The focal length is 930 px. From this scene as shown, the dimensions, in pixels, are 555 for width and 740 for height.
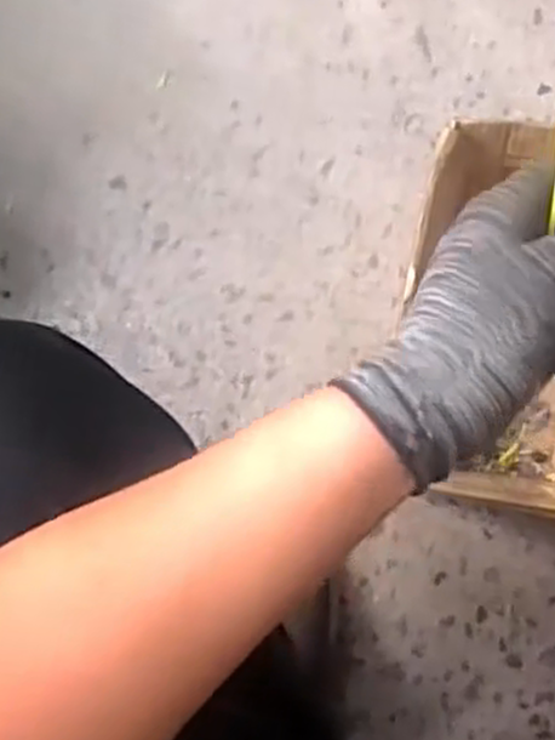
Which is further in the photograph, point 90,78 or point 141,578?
point 90,78

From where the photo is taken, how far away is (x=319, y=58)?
0.907 m

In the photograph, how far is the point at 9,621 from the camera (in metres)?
0.331

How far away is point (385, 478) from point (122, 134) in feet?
2.129

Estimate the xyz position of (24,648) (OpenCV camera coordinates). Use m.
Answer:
(-0.080, 0.089, 0.325)

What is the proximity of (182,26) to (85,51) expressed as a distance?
0.322 feet

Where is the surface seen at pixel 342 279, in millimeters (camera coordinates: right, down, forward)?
(62, -85, 866)

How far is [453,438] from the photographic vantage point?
35.3cm

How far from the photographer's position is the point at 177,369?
2.858 feet

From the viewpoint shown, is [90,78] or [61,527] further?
[90,78]

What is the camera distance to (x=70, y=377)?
0.427m

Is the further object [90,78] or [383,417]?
[90,78]

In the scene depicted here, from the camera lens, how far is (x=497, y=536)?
81.0 centimetres

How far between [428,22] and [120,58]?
30.6 cm

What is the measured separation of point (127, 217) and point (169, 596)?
0.619m

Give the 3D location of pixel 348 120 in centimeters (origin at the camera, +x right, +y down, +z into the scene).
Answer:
(7.0, -24.4, 89.4)

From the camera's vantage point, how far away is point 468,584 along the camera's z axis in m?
0.807

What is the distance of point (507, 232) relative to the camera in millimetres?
359

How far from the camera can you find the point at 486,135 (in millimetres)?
720

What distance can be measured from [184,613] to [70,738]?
0.051m

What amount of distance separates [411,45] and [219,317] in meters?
0.330
